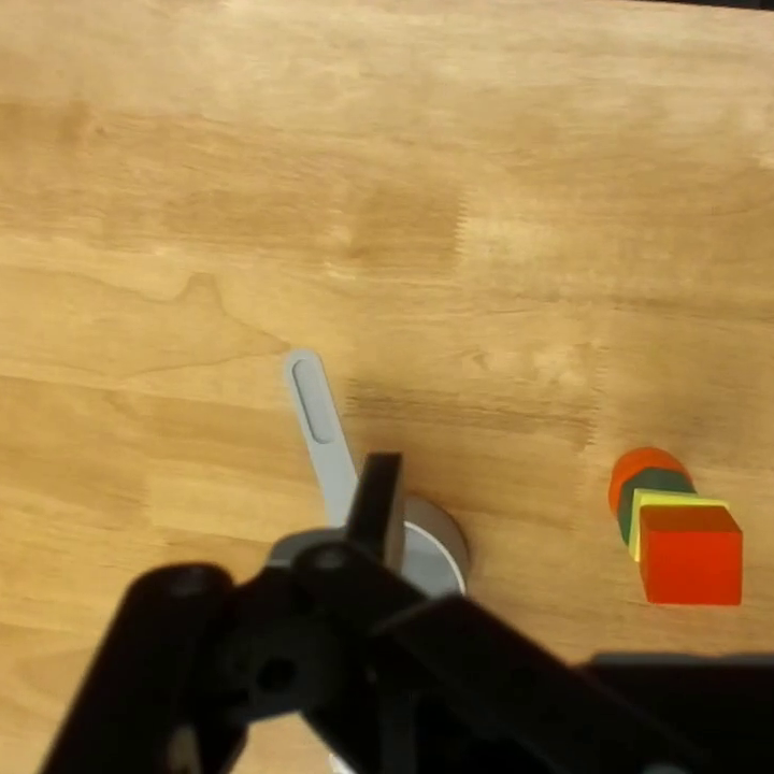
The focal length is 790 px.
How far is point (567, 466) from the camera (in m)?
0.423
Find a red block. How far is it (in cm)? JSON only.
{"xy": [689, 533], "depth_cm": 27.7}
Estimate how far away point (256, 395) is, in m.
0.436
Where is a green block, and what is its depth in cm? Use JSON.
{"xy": [664, 485], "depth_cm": 34.2}
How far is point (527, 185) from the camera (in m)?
0.400
